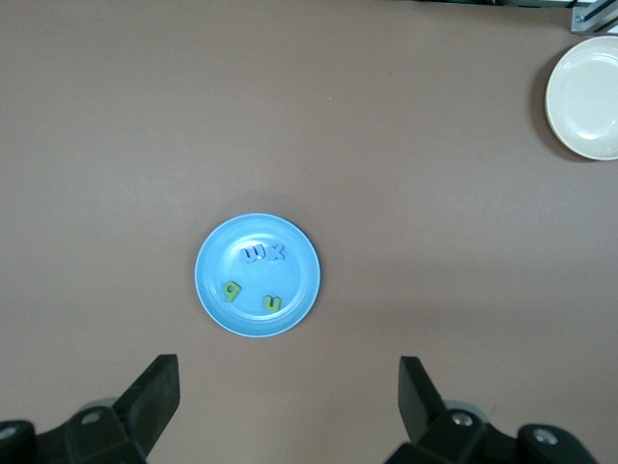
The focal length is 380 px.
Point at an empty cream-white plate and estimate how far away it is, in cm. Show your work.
Location: (583, 85)
Endpoints: (581, 42), (581, 156)
Size in pixels = 156 - 42 = 114 px
Real size: about 18.3 cm
Depth = focal length * real size / size in pixels = 380 * 18.3 / 114 = 61.0 cm
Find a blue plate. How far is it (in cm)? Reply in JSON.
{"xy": [209, 275], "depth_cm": 61.1}
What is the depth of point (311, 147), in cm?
61.8
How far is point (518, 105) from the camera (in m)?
0.626
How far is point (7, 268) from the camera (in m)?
0.609
